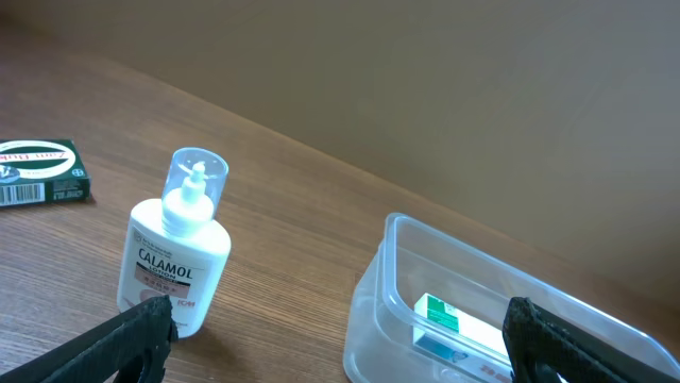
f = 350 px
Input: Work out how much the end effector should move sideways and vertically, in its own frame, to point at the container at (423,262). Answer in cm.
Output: right: 8 centimeters and down: 14 centimeters
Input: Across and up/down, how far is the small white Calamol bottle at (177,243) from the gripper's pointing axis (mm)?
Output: left: 91 millimeters and down: 39 millimeters
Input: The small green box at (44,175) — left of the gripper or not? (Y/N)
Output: Y
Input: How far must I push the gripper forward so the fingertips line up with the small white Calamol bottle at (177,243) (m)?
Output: about 0.09 meters
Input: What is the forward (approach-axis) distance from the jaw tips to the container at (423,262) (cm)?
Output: about 21 centimeters
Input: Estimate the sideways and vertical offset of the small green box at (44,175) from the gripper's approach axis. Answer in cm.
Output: left: 24 centimeters and down: 4 centimeters
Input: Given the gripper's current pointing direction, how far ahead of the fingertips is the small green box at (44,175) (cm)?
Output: about 18 centimeters
